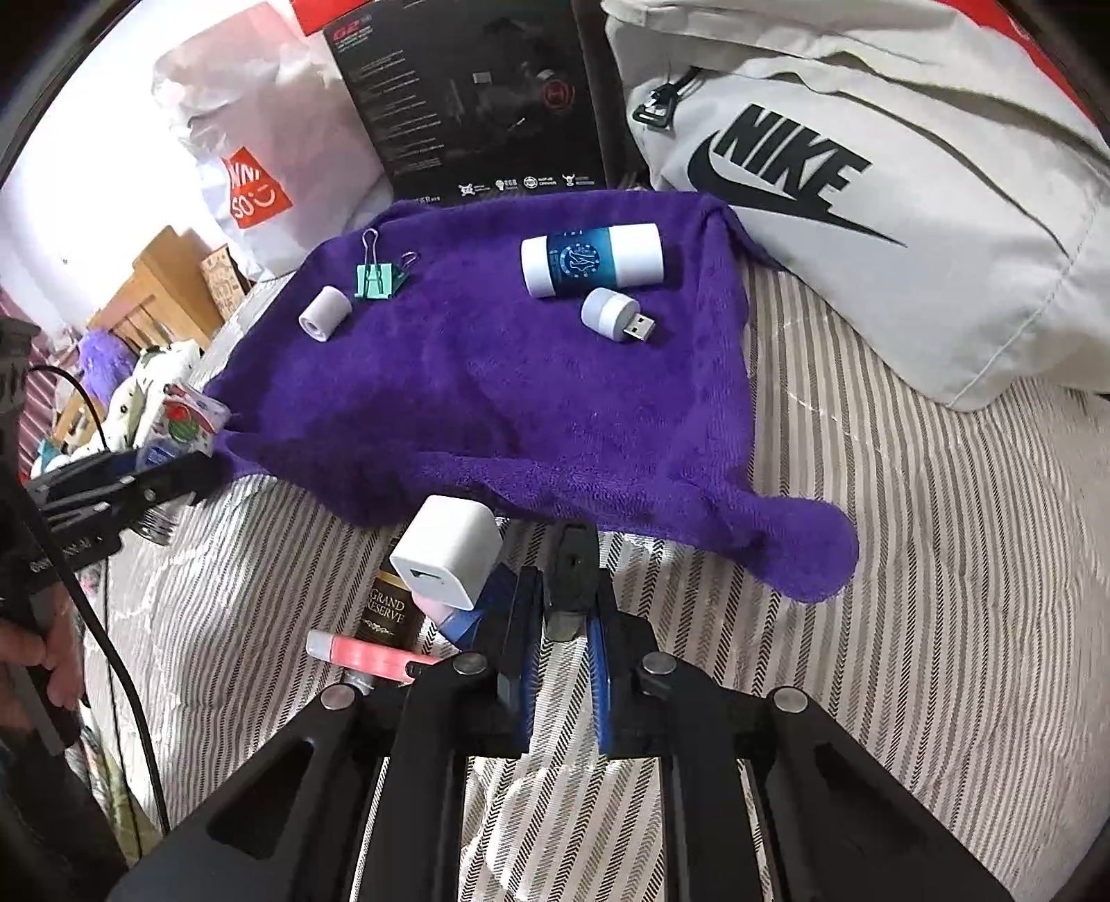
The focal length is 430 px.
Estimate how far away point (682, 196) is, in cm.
21.4
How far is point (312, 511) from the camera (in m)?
0.203
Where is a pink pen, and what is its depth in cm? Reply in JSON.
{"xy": [361, 653], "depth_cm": 13.5}
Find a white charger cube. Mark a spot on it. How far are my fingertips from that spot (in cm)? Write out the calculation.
Where the fingertips would meet: at (567, 589), depth ≈ 12.9 cm
White charger cube: at (448, 552), depth ≈ 12.7 cm
Forward = object depth - fingertip depth = 12.7 - 12.9 = -0.2 cm
Right of the fingertips ≈ -3.7 cm
Down from the fingertips ≈ -1.2 cm
Distance = √(forward² + right² + down²) = √((-0.2)² + (-3.7)² + (-1.2)²) = 3.9 cm
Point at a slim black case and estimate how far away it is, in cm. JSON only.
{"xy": [573, 556], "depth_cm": 11.3}
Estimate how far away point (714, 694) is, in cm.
6.3
